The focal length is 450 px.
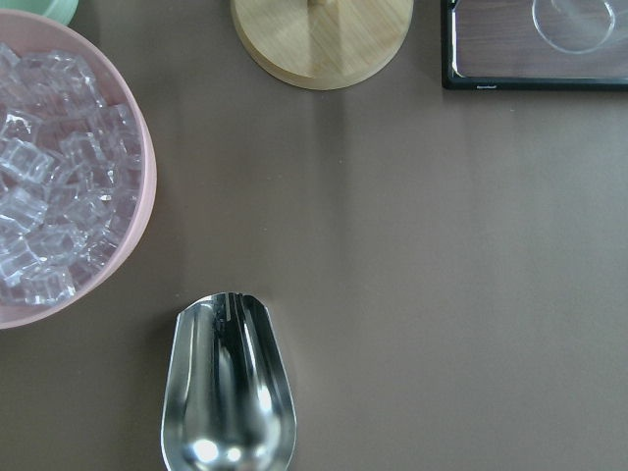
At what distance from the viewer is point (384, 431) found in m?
0.360

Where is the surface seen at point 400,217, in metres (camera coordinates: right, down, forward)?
(0.070, -0.014, 0.369)

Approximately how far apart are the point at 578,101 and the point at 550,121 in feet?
0.094

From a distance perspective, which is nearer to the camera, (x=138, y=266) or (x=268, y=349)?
(x=268, y=349)

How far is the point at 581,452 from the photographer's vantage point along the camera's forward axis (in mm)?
358

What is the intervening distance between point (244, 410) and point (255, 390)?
1.6cm

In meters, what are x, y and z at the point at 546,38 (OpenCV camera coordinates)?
(0.190, -0.161, 0.372)

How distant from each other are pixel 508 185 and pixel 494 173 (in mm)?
16

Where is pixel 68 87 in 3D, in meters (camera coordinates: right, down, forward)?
(-0.175, -0.104, 0.322)

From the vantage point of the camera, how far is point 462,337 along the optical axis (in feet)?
1.192

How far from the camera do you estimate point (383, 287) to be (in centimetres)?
36.6

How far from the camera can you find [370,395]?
361 millimetres

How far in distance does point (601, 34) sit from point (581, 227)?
0.160 meters

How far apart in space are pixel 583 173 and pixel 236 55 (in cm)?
30.1

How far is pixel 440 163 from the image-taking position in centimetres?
37.1

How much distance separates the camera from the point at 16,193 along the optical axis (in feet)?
1.022

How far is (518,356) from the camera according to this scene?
36.2 cm

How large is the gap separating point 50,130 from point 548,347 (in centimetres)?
42.1

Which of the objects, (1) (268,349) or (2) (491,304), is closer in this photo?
(1) (268,349)

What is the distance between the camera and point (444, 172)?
37.1cm
